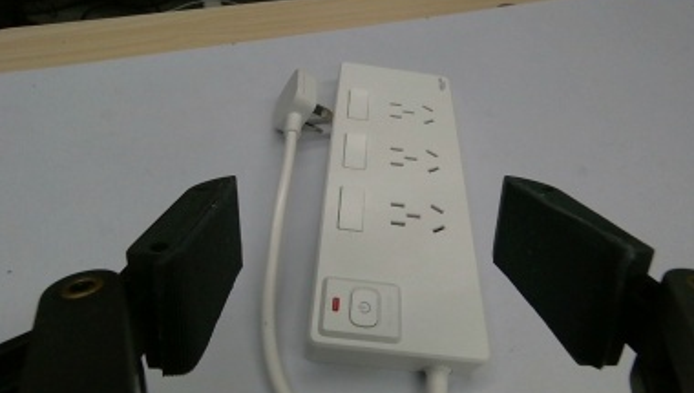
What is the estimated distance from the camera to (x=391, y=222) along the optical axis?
8.81 inches

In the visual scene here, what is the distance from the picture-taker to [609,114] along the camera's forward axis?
0.353m

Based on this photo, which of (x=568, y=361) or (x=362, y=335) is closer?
(x=362, y=335)

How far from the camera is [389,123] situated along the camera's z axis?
271mm

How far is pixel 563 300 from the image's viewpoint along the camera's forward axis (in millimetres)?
85

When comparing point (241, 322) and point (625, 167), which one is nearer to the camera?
point (241, 322)

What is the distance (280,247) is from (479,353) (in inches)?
4.70

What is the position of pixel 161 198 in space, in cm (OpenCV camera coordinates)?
(-11.4, 0.1, 24.0)

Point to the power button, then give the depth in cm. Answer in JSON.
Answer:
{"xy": [368, 308], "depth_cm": 18.9}

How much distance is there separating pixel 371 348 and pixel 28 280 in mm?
179

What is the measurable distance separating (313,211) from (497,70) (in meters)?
0.238

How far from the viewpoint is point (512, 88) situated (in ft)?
1.169

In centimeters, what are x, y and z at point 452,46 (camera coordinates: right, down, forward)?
(10.2, -14.5, 38.4)

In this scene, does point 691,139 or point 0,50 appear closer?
point 691,139

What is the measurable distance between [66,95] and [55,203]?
97 mm

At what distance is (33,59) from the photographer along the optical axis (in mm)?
381

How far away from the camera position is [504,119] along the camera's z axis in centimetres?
32.8

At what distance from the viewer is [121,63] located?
30.7 centimetres
